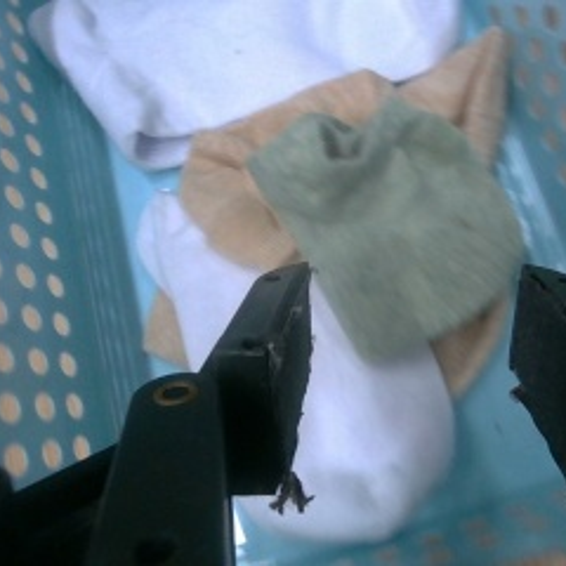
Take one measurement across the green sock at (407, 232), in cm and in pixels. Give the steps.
True size ≈ 7.5 cm
Edges: (341, 123), (461, 321)
Size in pixels = √((461 − 341)² + (321 − 123)²) = 232 px
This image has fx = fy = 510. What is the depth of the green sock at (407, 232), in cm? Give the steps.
Depth = focal length × true size ÷ size in pixels = 510 × 7.5 ÷ 232 = 16.5 cm
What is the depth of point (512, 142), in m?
0.215
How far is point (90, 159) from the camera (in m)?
0.221
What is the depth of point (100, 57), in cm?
21.3
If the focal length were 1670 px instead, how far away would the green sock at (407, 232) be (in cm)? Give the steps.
Depth = focal length × true size ÷ size in pixels = 1670 × 7.5 ÷ 232 = 54.0 cm
